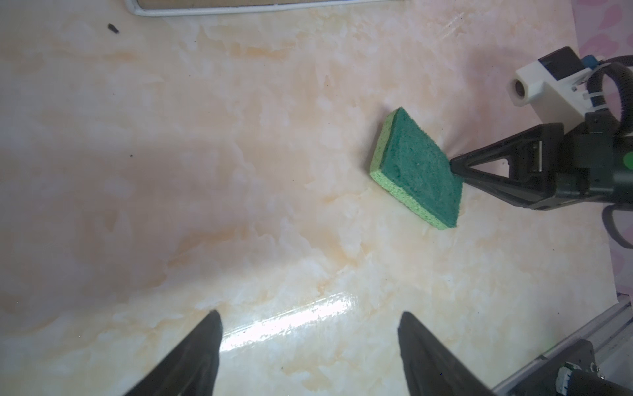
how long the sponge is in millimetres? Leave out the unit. 126
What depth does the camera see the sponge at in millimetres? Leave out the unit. 224
